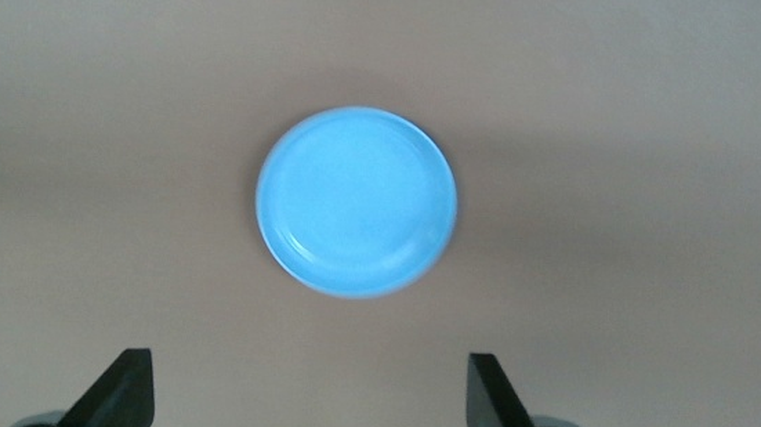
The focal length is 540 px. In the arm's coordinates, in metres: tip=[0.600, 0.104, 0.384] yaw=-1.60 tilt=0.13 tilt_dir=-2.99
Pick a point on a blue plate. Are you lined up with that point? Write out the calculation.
Blue plate: pixel (357, 192)
Spot straight below the gripper: (326, 135)
Error right in the picture ≈ 0.030 m
Error up in the picture ≈ -0.061 m
Picture right, in the arm's axes = (cos(yaw), sin(yaw)) = (cos(-1.60), sin(-1.60)) = (-0.029, -1.000)
Picture up, in the arm's axes = (-sin(yaw), cos(yaw)) = (1.000, -0.029)
Move = error right * picture right + error up * picture up = 0.030 * (-0.029, -1.000) + (-0.061) * (1.000, -0.029) = (-0.062, -0.028) m
New position = tip + move = (0.600, 0.104) + (-0.062, -0.028) = (0.538, 0.076) m
Length of the move = sqrt((-0.062)^2 + (-0.028)^2) = 0.068 m
Lined up (within 0.02 m)? 0.068 >= 0.02, so no
